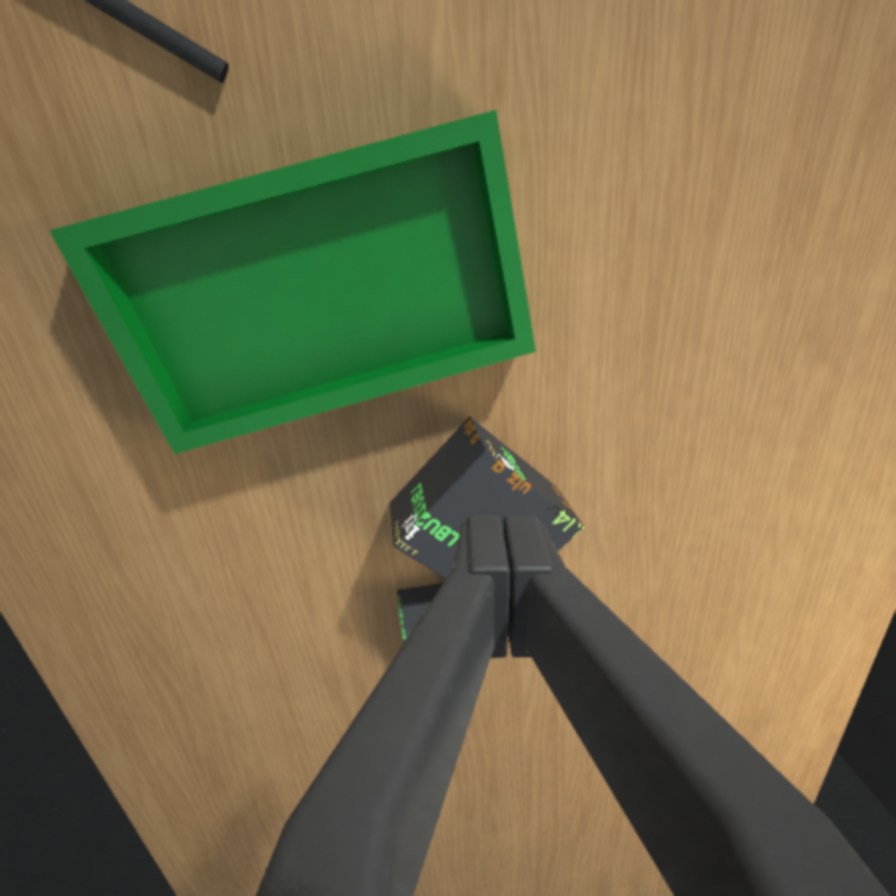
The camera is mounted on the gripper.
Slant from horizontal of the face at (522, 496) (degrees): 0
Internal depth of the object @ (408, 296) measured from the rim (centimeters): 1.2
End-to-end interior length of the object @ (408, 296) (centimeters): 13.6
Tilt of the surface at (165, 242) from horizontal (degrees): 0
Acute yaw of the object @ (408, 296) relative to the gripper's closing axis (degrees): 12
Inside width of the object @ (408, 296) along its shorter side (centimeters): 7.0
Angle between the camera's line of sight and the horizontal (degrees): 63
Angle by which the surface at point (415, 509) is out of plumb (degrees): 0
